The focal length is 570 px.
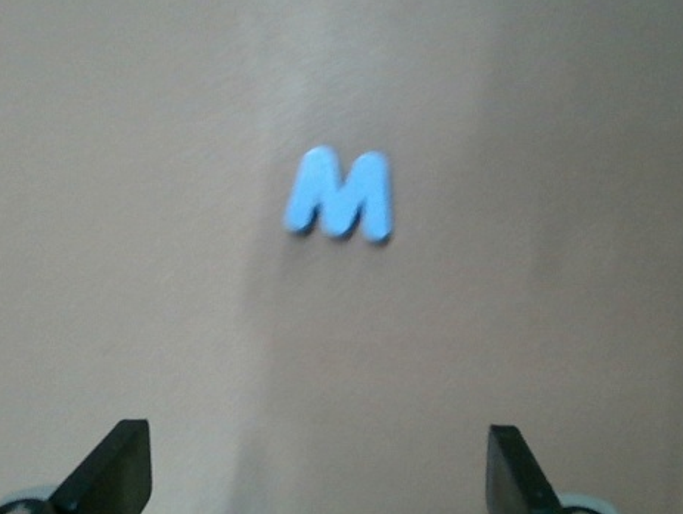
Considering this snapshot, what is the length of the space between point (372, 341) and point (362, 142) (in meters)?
0.075

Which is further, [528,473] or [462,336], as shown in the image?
[462,336]

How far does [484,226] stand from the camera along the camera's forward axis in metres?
0.211

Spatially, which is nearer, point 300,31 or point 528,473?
point 528,473

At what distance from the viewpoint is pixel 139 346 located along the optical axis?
0.721ft

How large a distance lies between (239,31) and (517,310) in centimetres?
15.1

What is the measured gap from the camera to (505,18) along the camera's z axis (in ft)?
0.704

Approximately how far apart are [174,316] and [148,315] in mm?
10

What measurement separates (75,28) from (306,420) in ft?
0.590

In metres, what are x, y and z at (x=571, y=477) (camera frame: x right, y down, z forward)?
(0.082, 0.078, 0.203)

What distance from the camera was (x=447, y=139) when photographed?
214 millimetres

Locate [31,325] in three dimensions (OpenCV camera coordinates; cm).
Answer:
(-12.0, 2.6, 22.4)

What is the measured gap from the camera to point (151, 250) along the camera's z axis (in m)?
0.222

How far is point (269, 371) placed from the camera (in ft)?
0.705

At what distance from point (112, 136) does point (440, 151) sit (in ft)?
0.421

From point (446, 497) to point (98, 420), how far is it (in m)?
0.132

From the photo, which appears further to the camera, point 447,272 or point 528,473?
point 447,272

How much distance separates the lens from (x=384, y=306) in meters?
0.213

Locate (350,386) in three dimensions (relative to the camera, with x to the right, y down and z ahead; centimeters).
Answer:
(0.3, 4.7, 21.2)

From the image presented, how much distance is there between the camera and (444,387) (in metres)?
0.209

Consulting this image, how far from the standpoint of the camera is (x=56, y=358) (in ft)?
0.729
